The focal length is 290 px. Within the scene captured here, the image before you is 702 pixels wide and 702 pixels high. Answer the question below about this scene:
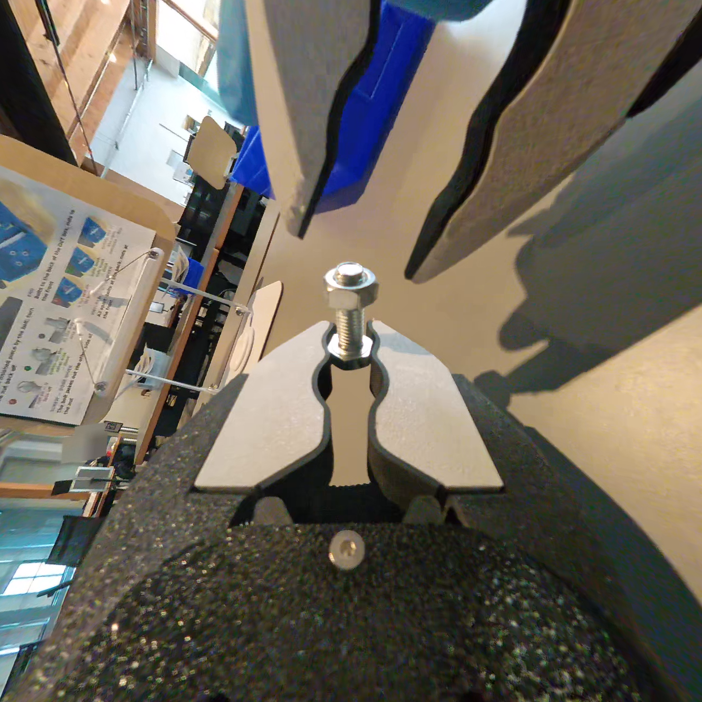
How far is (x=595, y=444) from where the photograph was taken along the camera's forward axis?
96 mm

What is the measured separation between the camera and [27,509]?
4.889 meters

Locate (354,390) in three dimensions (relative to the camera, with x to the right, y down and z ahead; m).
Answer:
(0.002, 0.028, 0.209)

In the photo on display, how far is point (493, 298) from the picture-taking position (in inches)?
5.63

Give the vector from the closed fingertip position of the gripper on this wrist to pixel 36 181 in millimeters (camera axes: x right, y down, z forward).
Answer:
(-389, -198, 222)

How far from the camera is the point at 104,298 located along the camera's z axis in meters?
0.399

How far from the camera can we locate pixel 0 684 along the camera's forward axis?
4.126 metres

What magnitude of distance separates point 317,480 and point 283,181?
0.246ft

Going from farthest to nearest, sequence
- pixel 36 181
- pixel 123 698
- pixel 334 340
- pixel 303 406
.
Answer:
1. pixel 36 181
2. pixel 334 340
3. pixel 303 406
4. pixel 123 698

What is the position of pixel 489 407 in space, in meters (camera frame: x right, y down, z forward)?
(0.038, 0.016, 0.082)

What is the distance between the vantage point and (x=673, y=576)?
7.6 centimetres

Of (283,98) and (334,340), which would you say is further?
(334,340)

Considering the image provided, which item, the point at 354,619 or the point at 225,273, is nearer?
the point at 354,619

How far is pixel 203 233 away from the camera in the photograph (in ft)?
7.656

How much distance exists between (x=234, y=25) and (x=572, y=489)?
16.4 centimetres

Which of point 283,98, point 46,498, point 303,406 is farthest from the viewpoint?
point 46,498

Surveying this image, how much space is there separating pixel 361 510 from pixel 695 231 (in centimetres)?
16.9

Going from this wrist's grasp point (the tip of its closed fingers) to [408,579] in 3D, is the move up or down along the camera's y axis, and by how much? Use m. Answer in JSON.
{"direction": "down", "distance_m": 0.047}

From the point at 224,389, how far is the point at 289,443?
0.097ft

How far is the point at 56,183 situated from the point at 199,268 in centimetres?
154.4

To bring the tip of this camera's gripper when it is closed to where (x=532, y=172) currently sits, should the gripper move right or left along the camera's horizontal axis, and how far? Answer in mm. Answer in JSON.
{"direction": "right", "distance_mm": 41}

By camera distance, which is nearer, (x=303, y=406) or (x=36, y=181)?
(x=303, y=406)

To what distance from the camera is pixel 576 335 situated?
0.110 m

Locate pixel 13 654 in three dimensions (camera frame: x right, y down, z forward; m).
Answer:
(-4.877, 4.386, 4.254)

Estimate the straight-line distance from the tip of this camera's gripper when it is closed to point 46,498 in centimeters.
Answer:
736.8

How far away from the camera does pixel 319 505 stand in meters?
0.160

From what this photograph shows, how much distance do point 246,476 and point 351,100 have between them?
0.332 meters
